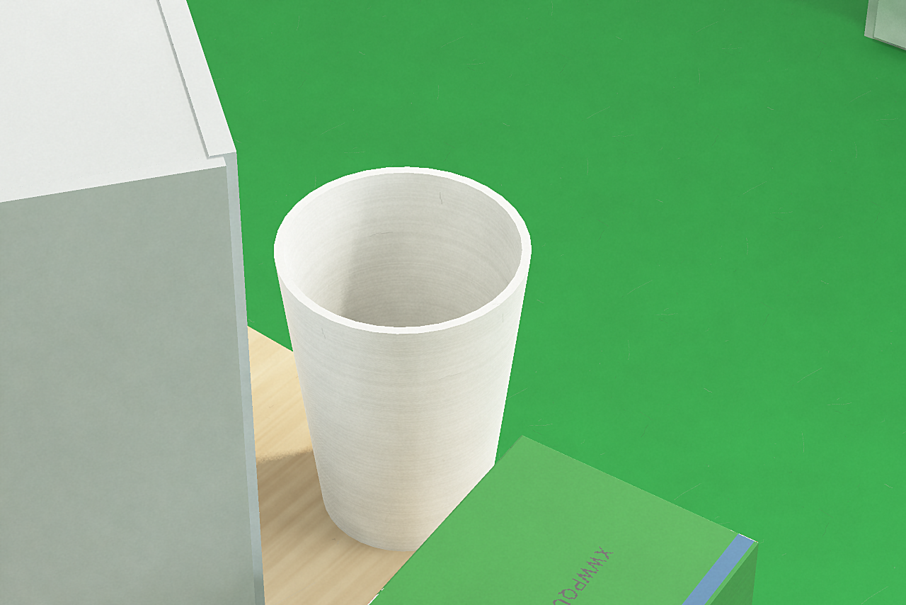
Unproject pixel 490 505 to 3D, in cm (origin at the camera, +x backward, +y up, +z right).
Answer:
(-66.0, -4.9, 0.9)

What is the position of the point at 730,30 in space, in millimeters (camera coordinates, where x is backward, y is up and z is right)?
(-2457, 244, 249)

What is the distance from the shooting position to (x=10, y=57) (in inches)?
23.76

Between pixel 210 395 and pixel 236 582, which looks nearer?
pixel 210 395

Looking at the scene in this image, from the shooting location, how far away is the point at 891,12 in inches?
94.70

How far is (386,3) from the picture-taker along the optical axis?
2487 mm

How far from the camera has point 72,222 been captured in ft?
1.884

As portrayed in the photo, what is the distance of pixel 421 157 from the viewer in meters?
2.319

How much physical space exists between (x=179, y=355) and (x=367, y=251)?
318 millimetres

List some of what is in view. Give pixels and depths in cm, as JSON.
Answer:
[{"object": "cup", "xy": [402, 385], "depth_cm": 86.5}]

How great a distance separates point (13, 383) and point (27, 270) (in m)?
0.032

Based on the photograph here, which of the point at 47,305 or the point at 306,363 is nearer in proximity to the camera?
the point at 47,305

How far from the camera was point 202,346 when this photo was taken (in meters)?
0.606

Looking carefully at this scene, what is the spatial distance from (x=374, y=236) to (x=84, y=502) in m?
0.305

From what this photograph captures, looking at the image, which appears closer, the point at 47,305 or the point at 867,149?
the point at 47,305

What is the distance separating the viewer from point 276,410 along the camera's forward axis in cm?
98.2

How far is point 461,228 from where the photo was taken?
0.913m

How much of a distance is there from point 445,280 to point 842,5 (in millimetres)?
1621
